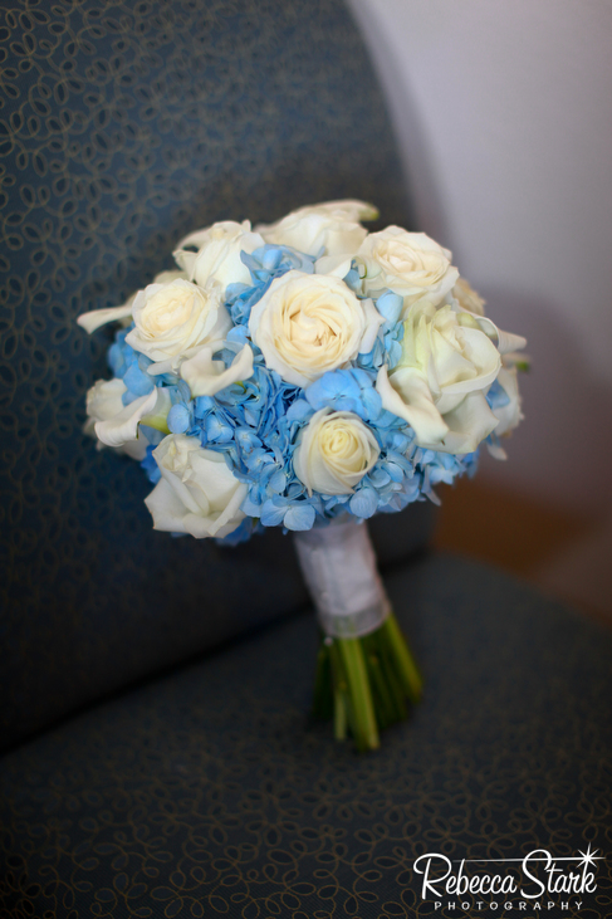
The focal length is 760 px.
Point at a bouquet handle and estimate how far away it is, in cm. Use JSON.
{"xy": [355, 636], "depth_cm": 48.6}
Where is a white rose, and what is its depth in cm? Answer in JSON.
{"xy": [442, 380], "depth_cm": 38.0}
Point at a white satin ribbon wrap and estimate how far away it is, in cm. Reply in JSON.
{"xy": [343, 578], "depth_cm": 47.8}
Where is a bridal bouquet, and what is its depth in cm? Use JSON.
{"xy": [308, 412], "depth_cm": 36.9}
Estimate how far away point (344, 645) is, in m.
0.489
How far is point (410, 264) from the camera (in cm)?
38.5
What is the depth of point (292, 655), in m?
0.584
